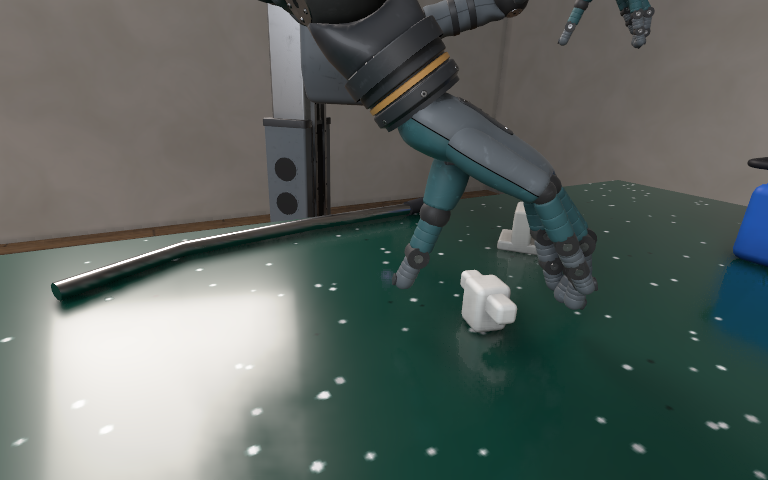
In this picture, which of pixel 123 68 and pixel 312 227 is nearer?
pixel 312 227

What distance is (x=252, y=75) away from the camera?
2.764 m

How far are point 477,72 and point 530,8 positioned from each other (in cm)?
63.4

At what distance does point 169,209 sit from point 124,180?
1.028 feet

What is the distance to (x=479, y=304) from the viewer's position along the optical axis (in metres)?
0.303

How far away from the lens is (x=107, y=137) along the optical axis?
247.6 centimetres

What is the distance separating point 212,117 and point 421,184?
72.24 inches

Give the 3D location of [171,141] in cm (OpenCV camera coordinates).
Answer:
(-137.9, -63.9, 265.1)

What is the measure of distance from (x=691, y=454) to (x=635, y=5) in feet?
2.270

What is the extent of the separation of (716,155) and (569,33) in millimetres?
2442

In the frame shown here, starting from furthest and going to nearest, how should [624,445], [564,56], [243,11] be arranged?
[564,56], [243,11], [624,445]

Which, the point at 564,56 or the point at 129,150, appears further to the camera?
the point at 564,56

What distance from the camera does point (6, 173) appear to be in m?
2.299

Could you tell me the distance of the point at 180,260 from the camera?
1.385ft

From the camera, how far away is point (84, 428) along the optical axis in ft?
0.705

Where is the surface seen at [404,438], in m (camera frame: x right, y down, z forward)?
(0.011, 0.105, 0.216)

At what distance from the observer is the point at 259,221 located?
2.951m

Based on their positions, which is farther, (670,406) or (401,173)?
(401,173)

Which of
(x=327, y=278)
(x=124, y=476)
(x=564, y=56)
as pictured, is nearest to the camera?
(x=124, y=476)

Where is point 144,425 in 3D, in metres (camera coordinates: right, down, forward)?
(-0.128, 0.099, 0.218)

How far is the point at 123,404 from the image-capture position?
23.2 centimetres

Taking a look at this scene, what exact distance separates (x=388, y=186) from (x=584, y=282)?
3.363 m

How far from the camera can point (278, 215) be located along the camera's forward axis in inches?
35.69
